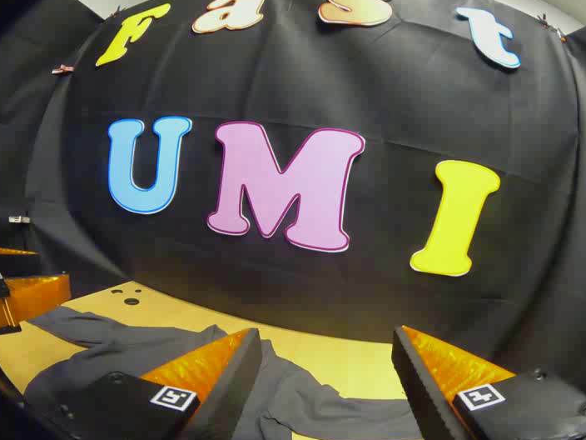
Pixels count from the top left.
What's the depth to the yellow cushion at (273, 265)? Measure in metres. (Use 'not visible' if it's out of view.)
not visible
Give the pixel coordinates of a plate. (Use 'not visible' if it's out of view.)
not visible
